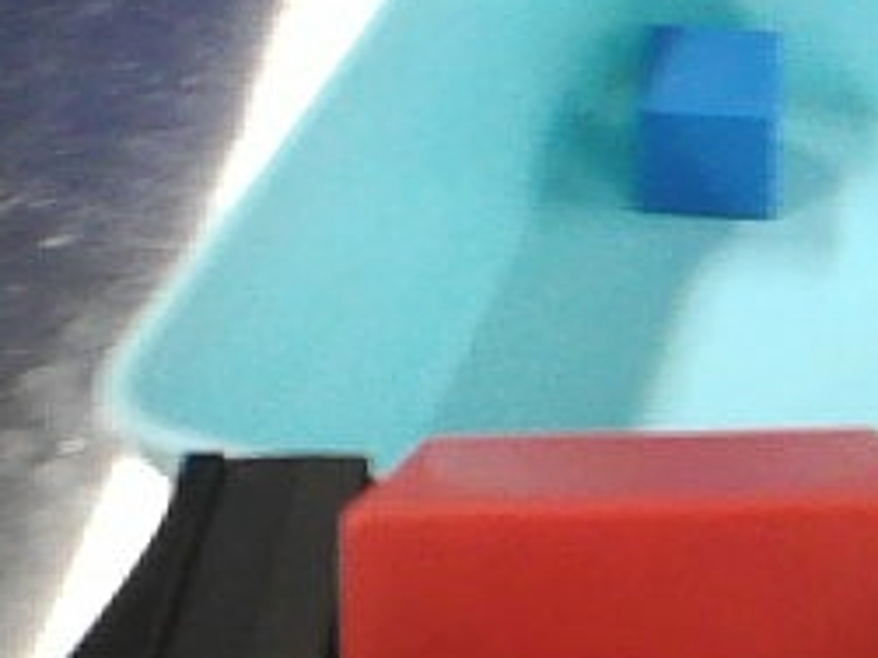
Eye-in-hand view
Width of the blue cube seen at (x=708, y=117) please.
About 0.032 m across.
